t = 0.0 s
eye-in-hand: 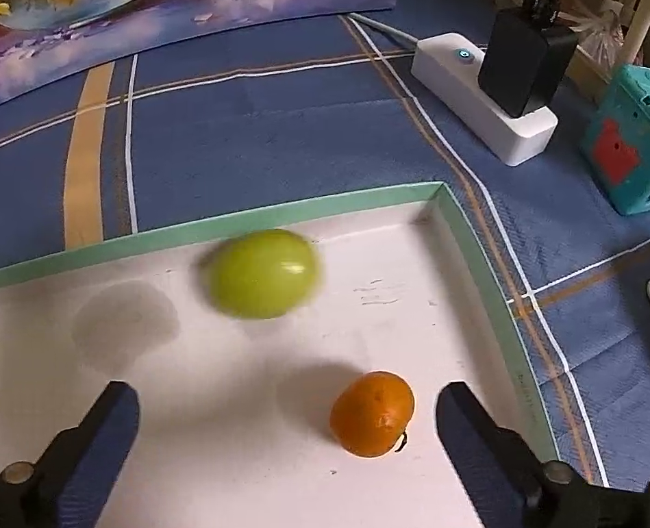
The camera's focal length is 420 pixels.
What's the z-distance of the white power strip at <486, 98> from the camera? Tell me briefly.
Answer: 25.2 cm from the camera.
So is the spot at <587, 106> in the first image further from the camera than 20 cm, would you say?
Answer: Yep.
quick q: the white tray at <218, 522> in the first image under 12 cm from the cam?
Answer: Nope.
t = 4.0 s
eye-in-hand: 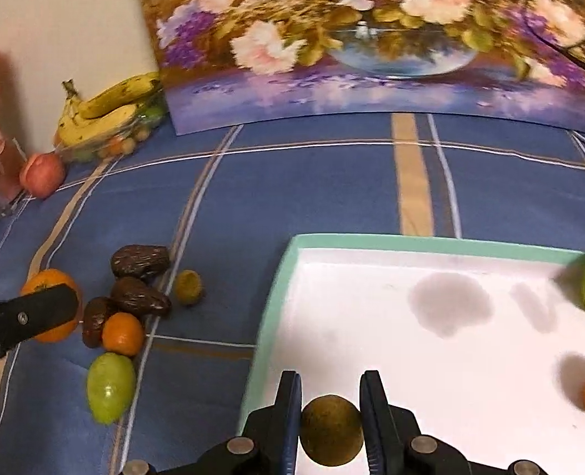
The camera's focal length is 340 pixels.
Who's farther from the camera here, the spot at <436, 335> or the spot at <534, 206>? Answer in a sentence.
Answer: The spot at <534, 206>, it's more distant.
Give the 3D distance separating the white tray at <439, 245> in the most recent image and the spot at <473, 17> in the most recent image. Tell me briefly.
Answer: Looks like 28.4 cm.
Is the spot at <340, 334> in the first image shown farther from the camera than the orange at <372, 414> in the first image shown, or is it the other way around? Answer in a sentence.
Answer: The spot at <340, 334> in the first image shown is more distant.
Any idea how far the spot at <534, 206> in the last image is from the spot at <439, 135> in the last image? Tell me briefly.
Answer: Around 13.1 cm.
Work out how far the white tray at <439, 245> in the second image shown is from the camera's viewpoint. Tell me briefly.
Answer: 21.8 cm or so.
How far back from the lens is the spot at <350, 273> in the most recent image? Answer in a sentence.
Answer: I'd say 24.4 cm.
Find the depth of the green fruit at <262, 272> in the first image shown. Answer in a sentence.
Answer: That's 17.9 cm.
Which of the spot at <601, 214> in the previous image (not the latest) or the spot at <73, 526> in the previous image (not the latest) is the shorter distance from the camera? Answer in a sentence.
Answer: It's the spot at <73, 526> in the previous image (not the latest).
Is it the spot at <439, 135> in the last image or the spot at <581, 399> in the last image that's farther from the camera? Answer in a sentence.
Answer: The spot at <439, 135> in the last image is further.
